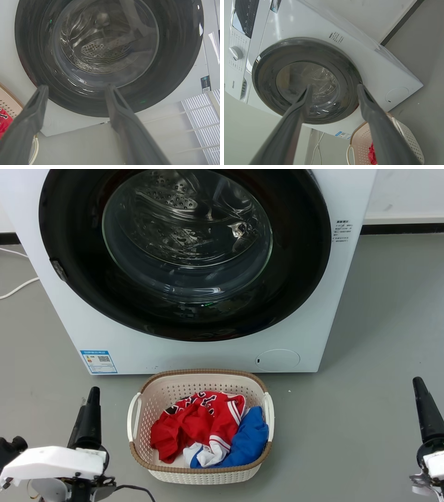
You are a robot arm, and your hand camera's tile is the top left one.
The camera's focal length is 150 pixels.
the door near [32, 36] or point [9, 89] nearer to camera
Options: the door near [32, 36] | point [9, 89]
the door near [32, 36]
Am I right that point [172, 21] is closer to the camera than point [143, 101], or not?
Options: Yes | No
Yes
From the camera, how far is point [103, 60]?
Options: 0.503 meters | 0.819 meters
0.503 meters
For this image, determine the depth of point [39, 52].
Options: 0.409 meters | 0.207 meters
0.409 meters
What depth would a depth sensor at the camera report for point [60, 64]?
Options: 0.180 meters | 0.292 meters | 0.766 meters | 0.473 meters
0.473 meters
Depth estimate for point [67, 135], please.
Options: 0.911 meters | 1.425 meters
0.911 meters
